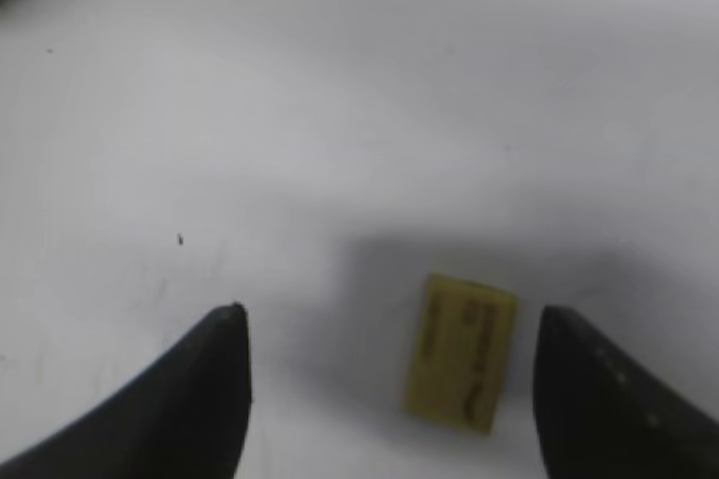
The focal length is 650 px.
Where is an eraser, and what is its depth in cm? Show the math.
Location: (461, 353)
Edges: (445, 427), (475, 282)
Apparent span = √((475 − 445)² + (427 − 282)²) = 148 px
True span ≈ 3.5 cm
Distance from the camera = focal length × true span ÷ apparent span = 650 × 3.5 ÷ 148 = 15.4 cm
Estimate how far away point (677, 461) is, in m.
0.07
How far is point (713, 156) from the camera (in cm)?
15.7
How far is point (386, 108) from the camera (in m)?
0.17
